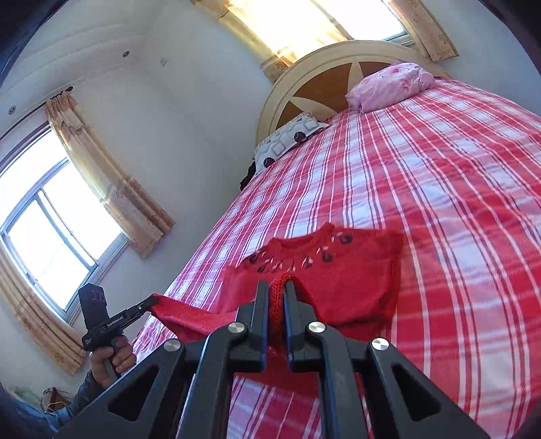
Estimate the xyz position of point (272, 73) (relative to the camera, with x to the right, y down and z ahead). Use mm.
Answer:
(-5, -1321, 1356)

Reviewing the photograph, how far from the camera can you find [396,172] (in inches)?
16.87

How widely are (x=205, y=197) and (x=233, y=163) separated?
0.506 m

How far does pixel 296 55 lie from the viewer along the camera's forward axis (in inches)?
46.81

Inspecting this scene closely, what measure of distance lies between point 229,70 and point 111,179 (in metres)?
1.407

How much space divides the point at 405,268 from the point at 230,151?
7.090 feet

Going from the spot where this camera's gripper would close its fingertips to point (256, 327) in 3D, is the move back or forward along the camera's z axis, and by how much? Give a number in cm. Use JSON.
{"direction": "back", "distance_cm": 4.6}

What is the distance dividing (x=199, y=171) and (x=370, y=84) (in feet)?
5.848

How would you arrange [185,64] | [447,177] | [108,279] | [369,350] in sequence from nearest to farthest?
1. [369,350]
2. [447,177]
3. [108,279]
4. [185,64]

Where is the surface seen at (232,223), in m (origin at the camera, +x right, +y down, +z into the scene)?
(-0.184, -0.042, 0.943)

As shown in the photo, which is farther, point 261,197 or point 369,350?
point 261,197

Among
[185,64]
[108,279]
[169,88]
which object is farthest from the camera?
[169,88]

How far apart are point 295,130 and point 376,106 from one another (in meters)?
0.570

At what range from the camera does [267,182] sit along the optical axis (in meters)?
1.074

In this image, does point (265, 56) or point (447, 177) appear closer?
point (447, 177)

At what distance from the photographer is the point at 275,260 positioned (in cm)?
47.9

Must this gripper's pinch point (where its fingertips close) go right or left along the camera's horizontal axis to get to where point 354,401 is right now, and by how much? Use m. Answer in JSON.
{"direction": "right", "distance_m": 0.023}

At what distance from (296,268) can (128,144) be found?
1.989 meters

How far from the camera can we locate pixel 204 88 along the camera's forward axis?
5.420 feet

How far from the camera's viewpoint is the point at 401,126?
58.2 centimetres

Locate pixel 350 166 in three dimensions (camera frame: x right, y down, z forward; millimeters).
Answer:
(248, -211, 611)

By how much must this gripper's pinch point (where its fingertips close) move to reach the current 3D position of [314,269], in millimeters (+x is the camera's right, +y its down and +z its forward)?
(76, 32, 242)

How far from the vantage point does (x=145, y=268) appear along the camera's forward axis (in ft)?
4.764

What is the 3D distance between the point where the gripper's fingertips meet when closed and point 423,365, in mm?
185

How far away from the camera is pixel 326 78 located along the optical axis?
4.017 ft

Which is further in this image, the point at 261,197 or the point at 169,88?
the point at 169,88

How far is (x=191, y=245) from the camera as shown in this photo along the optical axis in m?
1.779
